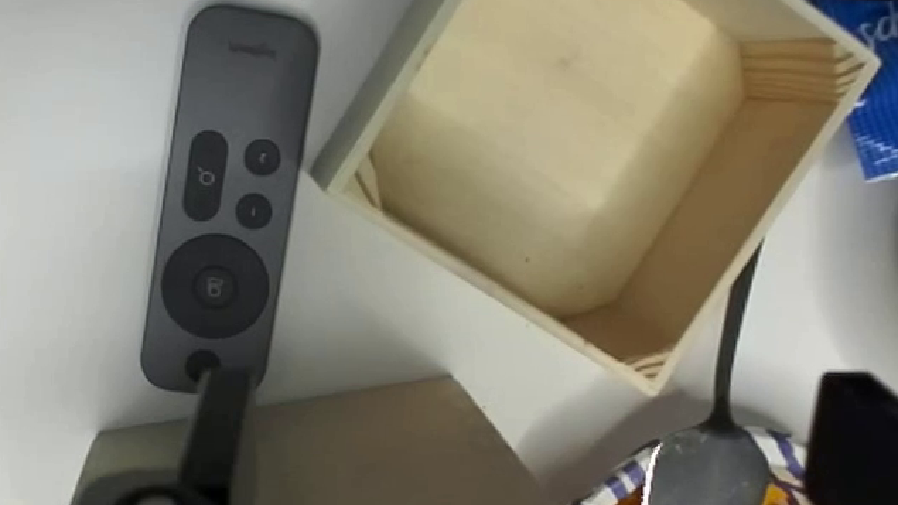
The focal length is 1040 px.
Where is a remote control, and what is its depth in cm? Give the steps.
Location: (251, 48)
Endpoints: (164, 192), (290, 210)
Size in the image = √((290 − 164)² + (210 − 192)²) = 127 px
True size ≈ 4.6 cm
Depth = focal length × true size / size in the image = 1040 × 4.6 / 127 = 37.7 cm
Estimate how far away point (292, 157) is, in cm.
37.2
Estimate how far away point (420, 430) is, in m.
0.35
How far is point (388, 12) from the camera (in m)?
0.37
